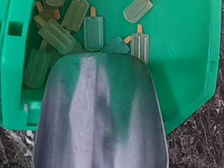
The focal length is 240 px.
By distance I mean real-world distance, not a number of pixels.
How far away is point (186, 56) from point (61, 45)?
0.291 feet

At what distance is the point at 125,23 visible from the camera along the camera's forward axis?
0.199m

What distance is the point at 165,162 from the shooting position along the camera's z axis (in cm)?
9.9

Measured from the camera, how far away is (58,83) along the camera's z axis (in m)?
0.119

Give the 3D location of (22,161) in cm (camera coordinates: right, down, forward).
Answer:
(-7.8, 6.7, 19.6)

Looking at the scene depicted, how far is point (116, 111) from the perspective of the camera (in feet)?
0.375

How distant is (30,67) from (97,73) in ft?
0.224

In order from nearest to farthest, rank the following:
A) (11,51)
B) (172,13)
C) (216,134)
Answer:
1. (11,51)
2. (172,13)
3. (216,134)

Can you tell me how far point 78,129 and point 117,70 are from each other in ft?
0.132

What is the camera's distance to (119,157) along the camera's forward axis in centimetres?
10.1

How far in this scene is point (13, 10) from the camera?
99 millimetres

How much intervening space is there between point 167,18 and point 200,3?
0.040 meters

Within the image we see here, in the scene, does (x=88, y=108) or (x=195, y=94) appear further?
(x=195, y=94)

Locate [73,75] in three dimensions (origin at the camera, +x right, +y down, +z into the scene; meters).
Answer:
(-0.020, -0.004, 0.123)

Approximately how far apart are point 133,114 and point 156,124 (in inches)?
0.47

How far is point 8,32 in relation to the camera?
0.100 meters

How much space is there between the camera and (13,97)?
11.8 cm

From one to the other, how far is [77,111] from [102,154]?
23mm

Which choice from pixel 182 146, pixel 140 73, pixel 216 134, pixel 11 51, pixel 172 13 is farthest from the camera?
pixel 216 134

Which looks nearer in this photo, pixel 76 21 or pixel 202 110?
pixel 76 21

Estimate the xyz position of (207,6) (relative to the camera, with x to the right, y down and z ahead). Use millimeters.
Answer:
(61, -50, 144)

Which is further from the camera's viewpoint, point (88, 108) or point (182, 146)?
point (182, 146)

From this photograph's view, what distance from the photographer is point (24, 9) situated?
100 millimetres
